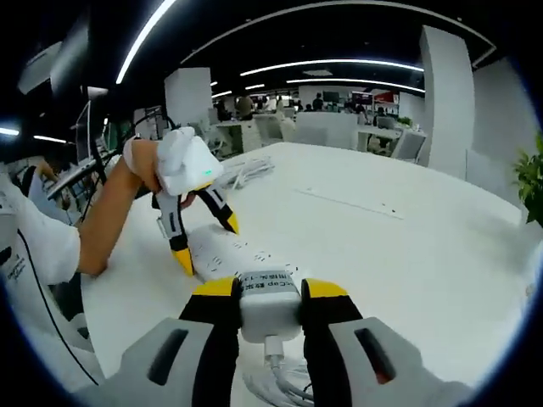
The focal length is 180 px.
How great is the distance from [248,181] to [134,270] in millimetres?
411

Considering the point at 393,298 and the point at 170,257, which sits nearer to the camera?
the point at 393,298

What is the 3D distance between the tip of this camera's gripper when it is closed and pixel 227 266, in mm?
128

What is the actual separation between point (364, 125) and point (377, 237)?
10.587 feet

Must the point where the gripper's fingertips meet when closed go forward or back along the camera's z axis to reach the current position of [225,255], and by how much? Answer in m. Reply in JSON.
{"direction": "forward", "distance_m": 0.117}

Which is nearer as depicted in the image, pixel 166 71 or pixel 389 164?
pixel 389 164

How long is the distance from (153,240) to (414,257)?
512 mm

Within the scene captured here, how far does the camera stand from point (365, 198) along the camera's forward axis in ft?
1.36

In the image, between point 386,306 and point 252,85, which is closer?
point 386,306

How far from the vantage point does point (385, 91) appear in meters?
3.77

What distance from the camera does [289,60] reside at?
11.725ft

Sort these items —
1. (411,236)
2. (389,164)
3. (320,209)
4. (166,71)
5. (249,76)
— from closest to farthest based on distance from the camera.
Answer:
(411,236) → (320,209) → (389,164) → (166,71) → (249,76)

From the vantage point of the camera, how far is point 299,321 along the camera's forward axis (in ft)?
0.28

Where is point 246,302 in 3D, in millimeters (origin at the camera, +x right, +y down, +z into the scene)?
(-13, 52, 84)

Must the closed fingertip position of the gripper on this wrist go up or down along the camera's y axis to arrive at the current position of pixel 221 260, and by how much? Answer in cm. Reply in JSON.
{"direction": "down", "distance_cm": 2.5}

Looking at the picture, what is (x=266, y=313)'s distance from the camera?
8.2 centimetres

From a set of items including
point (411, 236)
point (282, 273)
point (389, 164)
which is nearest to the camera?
point (282, 273)

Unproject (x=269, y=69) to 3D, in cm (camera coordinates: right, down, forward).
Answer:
(-4.3, -386.0, 410.5)

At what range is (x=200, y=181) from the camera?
7.42 inches

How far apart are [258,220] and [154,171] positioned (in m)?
0.23

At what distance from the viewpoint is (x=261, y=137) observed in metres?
2.12

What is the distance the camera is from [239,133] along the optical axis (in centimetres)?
313.5

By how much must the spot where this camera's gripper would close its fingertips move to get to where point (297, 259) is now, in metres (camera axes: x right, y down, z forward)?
(0.030, 0.030, 0.140)

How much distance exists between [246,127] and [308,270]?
293.5cm

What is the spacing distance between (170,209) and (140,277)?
153mm

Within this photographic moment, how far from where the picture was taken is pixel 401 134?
3.529ft

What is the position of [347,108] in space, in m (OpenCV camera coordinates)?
(1.958, -2.438, 3.826)
